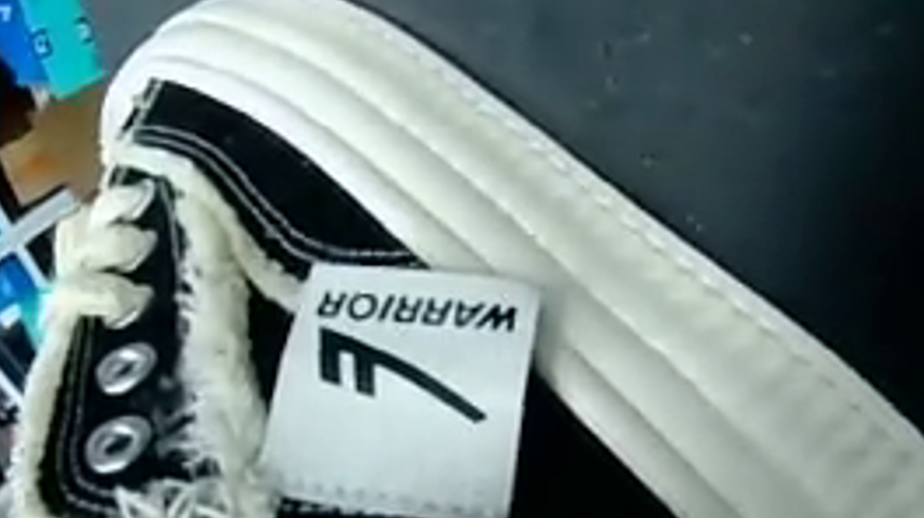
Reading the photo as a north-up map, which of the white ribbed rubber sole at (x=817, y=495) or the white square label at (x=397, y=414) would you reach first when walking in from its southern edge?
the white ribbed rubber sole
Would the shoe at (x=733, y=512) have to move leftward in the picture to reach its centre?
yes
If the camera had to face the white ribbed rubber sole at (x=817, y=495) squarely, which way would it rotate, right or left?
right
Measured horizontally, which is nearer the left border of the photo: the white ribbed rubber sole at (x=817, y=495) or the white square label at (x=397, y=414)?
the white square label
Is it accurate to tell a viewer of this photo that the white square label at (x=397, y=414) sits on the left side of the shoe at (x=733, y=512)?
yes
